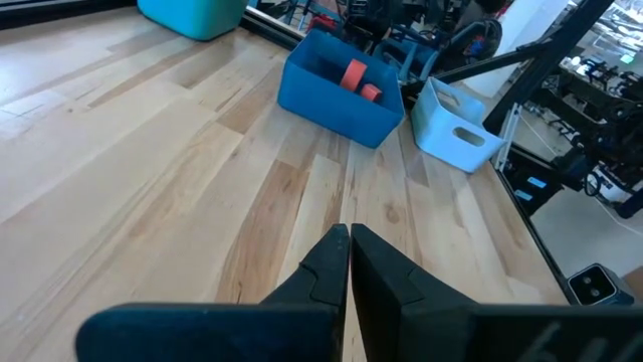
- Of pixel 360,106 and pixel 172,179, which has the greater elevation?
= pixel 360,106
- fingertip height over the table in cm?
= 14
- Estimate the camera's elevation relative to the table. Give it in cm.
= 21
